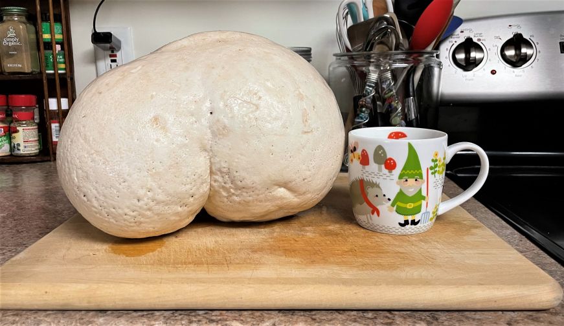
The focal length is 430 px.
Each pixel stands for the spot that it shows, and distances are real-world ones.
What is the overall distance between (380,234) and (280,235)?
0.48ft

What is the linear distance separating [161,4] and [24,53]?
1.22 ft

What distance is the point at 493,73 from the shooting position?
105 centimetres

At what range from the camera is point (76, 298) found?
0.46 metres

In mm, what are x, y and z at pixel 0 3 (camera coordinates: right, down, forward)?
(-765, -434, 1180)

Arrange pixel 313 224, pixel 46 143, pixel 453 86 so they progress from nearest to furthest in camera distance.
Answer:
pixel 313 224, pixel 453 86, pixel 46 143

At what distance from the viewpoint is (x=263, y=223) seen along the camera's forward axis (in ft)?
2.22

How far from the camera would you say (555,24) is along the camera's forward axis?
3.41 ft

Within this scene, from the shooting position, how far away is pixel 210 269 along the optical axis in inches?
20.1

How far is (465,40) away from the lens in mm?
1044

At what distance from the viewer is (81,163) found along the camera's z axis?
0.55 metres

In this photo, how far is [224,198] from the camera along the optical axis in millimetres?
610

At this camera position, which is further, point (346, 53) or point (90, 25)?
point (90, 25)

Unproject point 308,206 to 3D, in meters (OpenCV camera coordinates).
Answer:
(0.04, 0.07, 0.67)

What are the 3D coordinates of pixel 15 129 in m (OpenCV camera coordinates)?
(-0.70, -0.09, 1.13)

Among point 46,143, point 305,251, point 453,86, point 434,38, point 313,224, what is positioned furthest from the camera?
point 46,143

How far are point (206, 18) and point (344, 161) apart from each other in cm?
55

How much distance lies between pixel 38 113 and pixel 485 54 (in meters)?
1.17

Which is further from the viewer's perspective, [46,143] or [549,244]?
[46,143]

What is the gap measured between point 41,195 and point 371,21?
30.1 inches

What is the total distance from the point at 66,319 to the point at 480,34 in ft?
3.38

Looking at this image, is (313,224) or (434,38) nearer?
(313,224)

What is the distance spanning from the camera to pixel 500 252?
56cm
